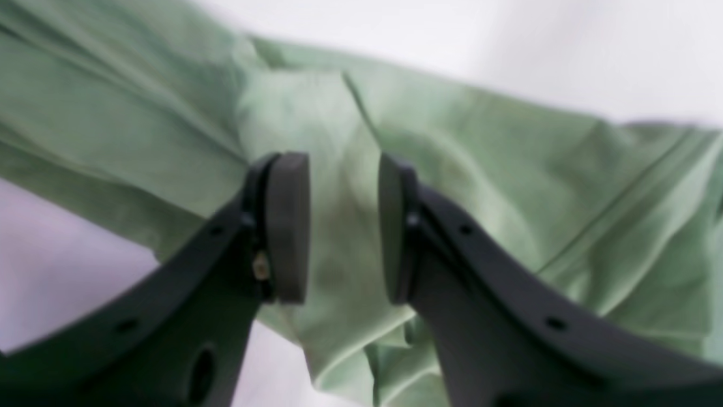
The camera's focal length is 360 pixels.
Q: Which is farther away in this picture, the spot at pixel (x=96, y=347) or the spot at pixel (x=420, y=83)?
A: the spot at pixel (x=420, y=83)
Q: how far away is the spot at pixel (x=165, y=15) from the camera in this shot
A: about 0.198 m
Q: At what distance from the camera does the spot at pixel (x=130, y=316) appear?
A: about 0.056 m
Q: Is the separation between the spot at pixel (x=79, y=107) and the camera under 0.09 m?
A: no
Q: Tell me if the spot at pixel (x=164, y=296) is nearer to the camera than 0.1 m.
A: yes
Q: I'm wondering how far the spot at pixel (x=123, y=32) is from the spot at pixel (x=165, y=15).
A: about 0.027 m
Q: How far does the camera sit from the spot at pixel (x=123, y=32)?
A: about 0.198 m
